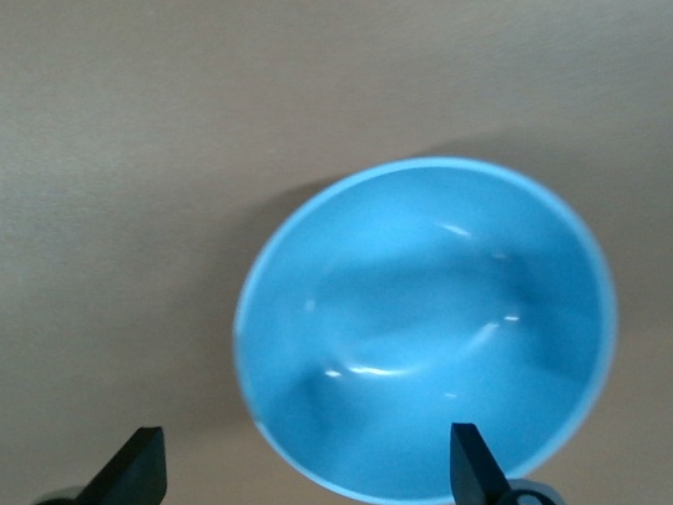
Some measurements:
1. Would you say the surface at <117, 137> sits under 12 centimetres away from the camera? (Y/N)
N
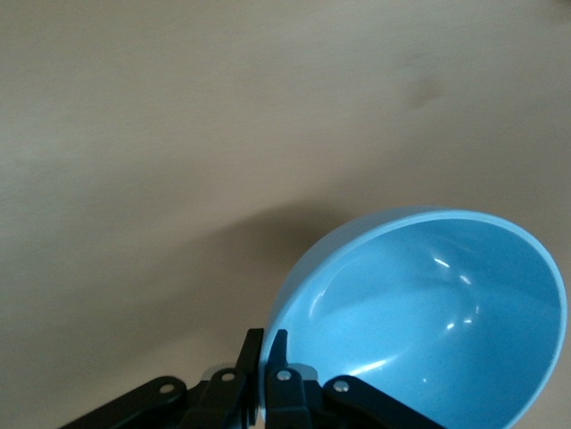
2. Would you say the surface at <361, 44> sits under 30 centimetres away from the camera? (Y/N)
Y
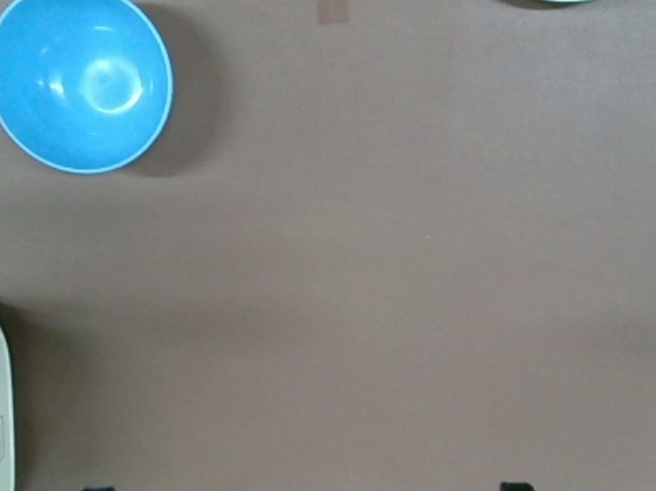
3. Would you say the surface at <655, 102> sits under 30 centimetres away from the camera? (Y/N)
N
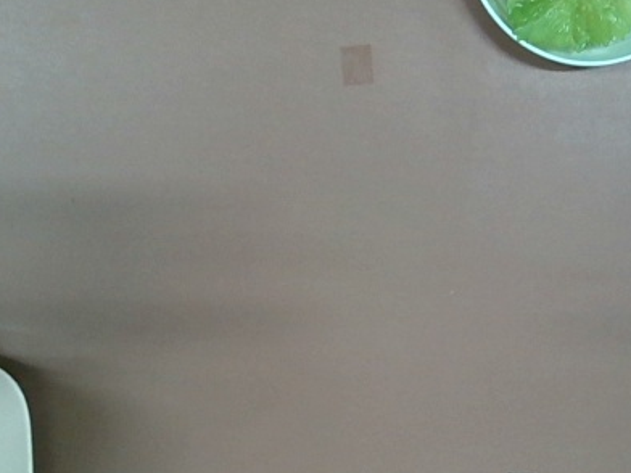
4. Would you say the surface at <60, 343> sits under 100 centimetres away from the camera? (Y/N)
Y
